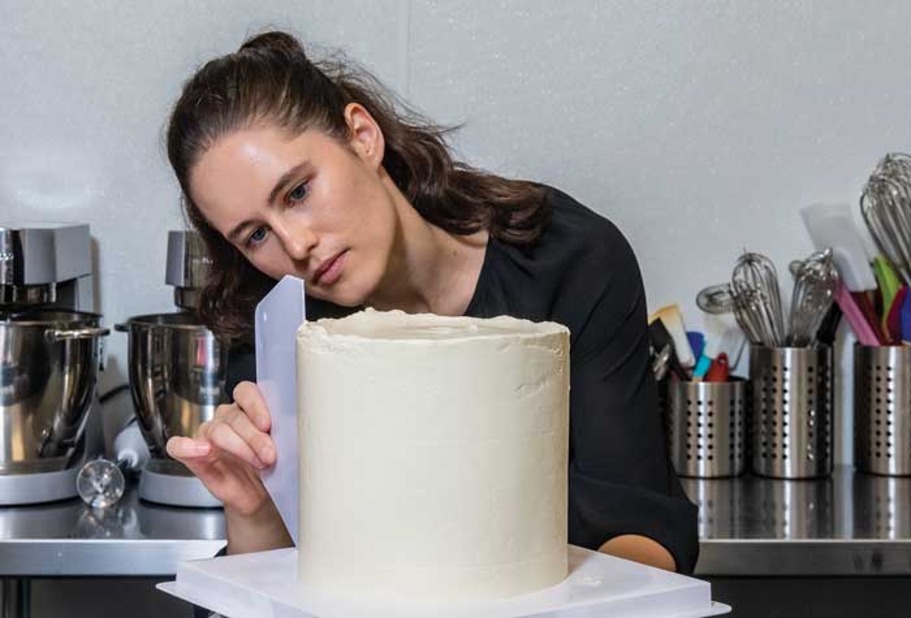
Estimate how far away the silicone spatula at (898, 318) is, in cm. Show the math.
Endpoints: (900, 288), (900, 343)
True size ≈ 7.6 cm
Size in pixels = 343 − 288 = 55 px
Focal length ≈ 2540 px
Depth = focal length × true size ÷ size in pixels = 2540 × 7.6 ÷ 55 = 351.0 cm
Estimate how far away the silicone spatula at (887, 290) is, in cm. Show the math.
Endpoints: (877, 254), (887, 325)
True size ≈ 9.8 cm
Size in pixels = √((887 − 877)² + (325 − 254)²) = 72 px
Depth = focal length × true size ÷ size in pixels = 2540 × 9.8 ÷ 72 = 345.7 cm
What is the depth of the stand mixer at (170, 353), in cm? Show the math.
Endpoints: (168, 231), (208, 509)
True size ≈ 36.3 cm
Size in pixels = √((208 − 168)² + (509 − 231)²) = 281 px
Depth = focal length × true size ÷ size in pixels = 2540 × 36.3 ÷ 281 = 328.1 cm
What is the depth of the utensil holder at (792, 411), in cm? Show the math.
Endpoints: (792, 346), (792, 480)
True size ≈ 18.2 cm
Size in pixels = 480 − 346 = 134 px
Depth = focal length × true size ÷ size in pixels = 2540 × 18.2 ÷ 134 = 345.0 cm
